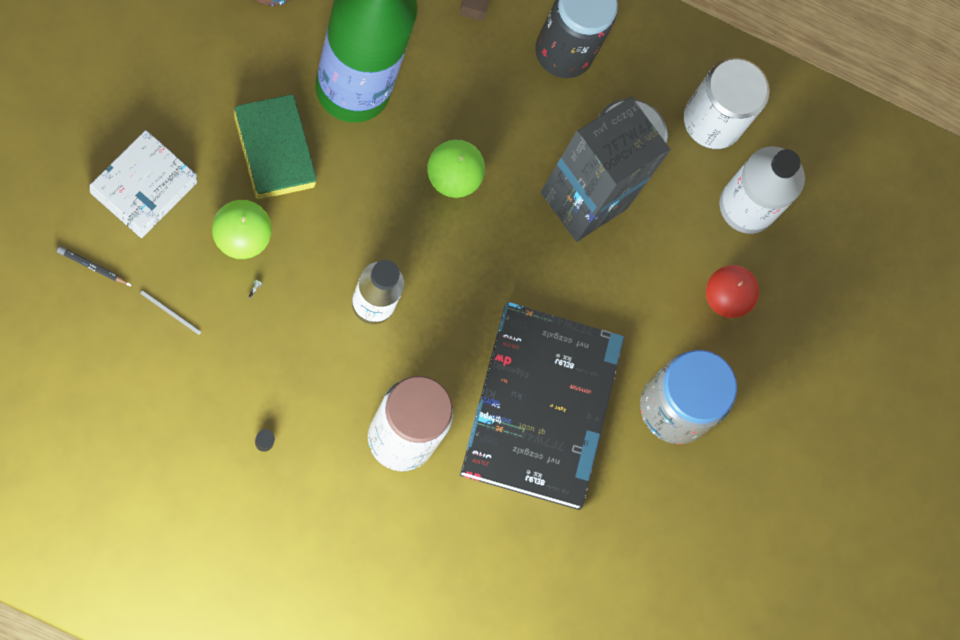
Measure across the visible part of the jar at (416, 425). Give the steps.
Real size ≈ 7.2 cm
Edges: (380, 407), (441, 439)
Size in pixels = √((441 - 380)² + (439 - 407)²) = 69 px
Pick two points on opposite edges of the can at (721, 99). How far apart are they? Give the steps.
Real size ≈ 7.3 cm
Edges: (700, 84), (751, 122)
Size in pixels = √((751 - 700)² + (122 - 84)²) = 64 px
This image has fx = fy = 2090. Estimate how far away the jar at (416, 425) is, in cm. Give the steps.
Depth = focal length × real size / size in pixels = 2090 × 7.2 / 69 = 218.1 cm
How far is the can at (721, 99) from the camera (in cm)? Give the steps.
Depth = focal length × real size / size in pixels = 2090 × 7.3 / 64 = 238.4 cm
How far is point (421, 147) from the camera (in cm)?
241.1
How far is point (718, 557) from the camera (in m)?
2.341
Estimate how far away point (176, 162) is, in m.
2.328
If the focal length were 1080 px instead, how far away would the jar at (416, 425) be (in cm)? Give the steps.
Depth = focal length × real size / size in pixels = 1080 × 7.2 / 69 = 112.7 cm
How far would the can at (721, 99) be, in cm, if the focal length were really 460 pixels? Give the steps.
Depth = focal length × real size / size in pixels = 460 × 7.3 / 64 = 52.5 cm
